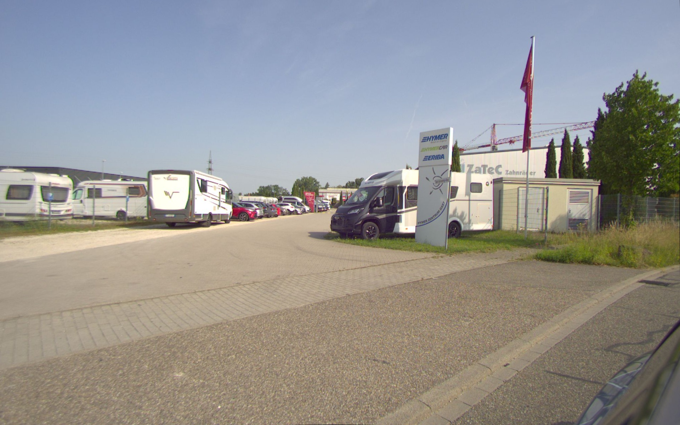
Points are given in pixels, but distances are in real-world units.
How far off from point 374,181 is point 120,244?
8884 millimetres

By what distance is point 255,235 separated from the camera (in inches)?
541

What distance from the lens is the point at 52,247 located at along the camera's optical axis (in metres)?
9.78

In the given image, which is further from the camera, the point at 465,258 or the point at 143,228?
the point at 143,228

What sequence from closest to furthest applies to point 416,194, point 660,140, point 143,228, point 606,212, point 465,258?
1. point 465,258
2. point 660,140
3. point 416,194
4. point 143,228
5. point 606,212

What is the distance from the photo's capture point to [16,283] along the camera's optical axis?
553cm

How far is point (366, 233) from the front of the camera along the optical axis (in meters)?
12.9

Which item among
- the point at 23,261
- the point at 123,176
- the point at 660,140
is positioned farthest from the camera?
the point at 123,176

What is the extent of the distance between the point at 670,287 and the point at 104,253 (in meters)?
12.5

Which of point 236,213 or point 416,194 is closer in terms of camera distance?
point 416,194

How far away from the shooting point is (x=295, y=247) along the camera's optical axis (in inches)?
420

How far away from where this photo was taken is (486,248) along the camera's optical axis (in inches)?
442

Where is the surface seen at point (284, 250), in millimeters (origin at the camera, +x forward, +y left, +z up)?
(9887, 1429, -1142)

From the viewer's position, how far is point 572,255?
371 inches

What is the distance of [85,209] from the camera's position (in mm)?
23483

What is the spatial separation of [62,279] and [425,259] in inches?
295

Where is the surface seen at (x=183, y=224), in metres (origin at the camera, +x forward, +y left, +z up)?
(21.04, 9.09, -0.89)

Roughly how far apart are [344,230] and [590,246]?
26.0 feet

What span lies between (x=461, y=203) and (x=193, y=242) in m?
10.6

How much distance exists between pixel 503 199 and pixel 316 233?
32.9ft

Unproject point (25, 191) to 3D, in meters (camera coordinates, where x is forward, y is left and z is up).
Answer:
(15.95, 14.06, 0.76)

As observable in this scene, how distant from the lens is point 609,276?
25.3 ft

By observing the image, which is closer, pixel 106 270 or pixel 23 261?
pixel 106 270
